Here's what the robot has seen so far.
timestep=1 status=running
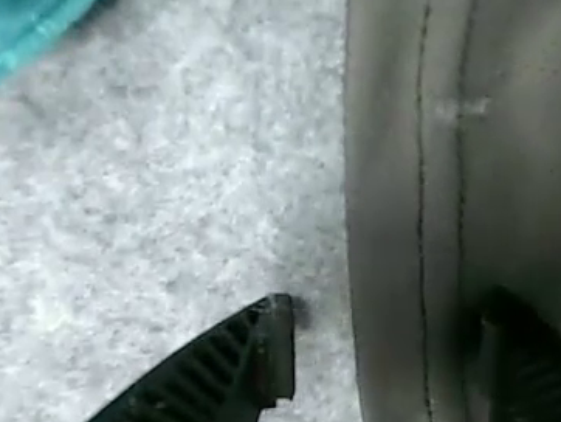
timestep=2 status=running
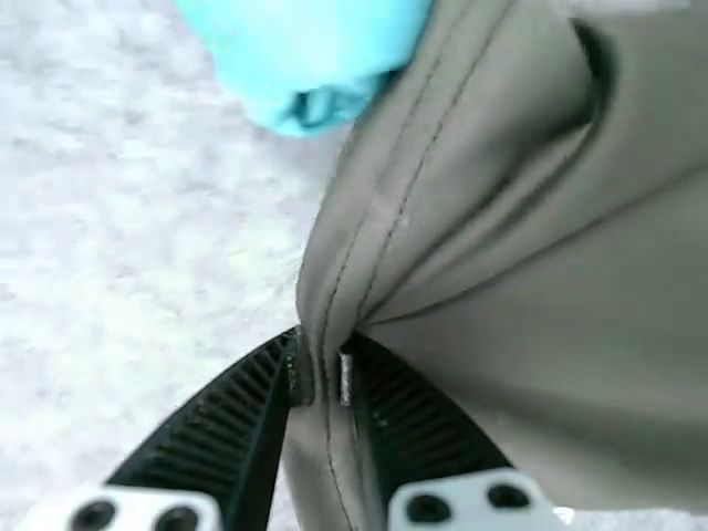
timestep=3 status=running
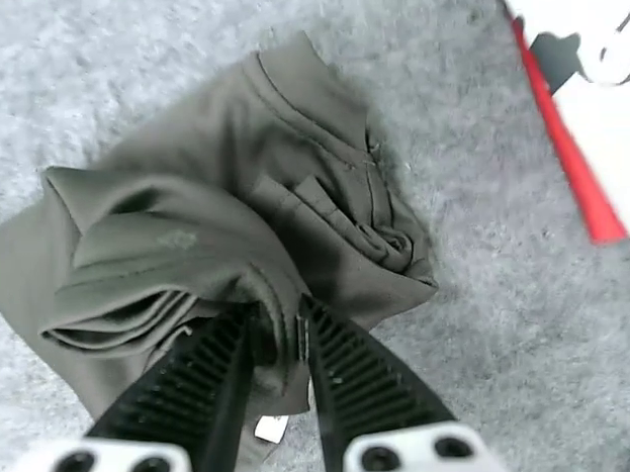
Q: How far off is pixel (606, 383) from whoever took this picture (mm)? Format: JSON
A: {"value_mm": 225}
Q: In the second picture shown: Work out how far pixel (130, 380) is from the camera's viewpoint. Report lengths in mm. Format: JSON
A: {"value_mm": 159}
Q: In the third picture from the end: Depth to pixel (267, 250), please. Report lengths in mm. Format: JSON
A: {"value_mm": 128}
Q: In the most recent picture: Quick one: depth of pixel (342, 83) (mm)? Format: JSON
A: {"value_mm": 191}
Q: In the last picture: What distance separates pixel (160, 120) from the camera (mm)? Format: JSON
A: {"value_mm": 192}
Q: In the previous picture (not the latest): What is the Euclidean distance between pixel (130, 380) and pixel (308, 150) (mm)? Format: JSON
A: {"value_mm": 92}
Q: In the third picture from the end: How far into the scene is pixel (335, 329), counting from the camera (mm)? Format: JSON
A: {"value_mm": 131}
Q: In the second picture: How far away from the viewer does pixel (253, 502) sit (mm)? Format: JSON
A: {"value_mm": 86}
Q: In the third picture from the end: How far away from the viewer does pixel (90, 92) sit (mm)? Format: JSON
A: {"value_mm": 119}
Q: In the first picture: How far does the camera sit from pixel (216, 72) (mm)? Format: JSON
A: {"value_mm": 117}
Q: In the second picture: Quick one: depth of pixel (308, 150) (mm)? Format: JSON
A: {"value_mm": 130}
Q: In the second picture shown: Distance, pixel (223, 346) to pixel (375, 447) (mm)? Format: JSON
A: {"value_mm": 76}
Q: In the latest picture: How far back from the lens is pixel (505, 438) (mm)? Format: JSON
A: {"value_mm": 231}
